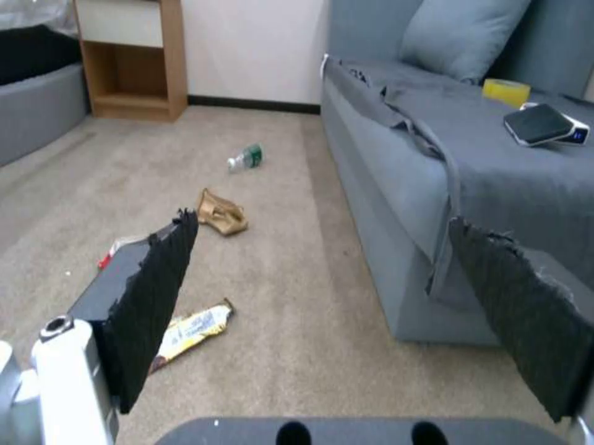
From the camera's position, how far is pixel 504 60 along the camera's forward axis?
1164mm

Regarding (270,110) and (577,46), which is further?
(270,110)

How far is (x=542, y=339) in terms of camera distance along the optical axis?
0.078 m

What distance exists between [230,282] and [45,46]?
123.8 cm

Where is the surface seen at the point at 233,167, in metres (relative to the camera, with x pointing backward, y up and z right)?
(-1.159, 0.162, -0.245)

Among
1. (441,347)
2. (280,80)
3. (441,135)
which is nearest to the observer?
(441,135)

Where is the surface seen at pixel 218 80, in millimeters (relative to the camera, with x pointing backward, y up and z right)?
(-1810, 646, -474)

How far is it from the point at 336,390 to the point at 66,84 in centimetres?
151.8

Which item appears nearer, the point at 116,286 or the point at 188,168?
the point at 116,286

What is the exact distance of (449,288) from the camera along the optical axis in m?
0.479

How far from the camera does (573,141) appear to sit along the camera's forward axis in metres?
0.595

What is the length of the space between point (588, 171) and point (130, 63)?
6.442 feet

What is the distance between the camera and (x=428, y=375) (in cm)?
58.0

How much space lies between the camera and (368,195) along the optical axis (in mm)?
780

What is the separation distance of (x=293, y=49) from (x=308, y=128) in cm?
40.3

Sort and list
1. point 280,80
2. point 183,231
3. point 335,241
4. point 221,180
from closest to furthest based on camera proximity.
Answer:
point 183,231 → point 335,241 → point 221,180 → point 280,80

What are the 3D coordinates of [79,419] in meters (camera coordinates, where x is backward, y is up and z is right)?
(-0.050, -0.025, -0.036)

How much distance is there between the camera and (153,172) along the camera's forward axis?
1109 mm

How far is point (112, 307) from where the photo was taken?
0.220 feet

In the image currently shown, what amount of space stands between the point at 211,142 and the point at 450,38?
1050mm

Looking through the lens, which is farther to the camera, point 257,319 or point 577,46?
point 577,46

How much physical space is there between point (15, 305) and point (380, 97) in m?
0.877

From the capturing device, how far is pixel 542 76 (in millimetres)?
1036
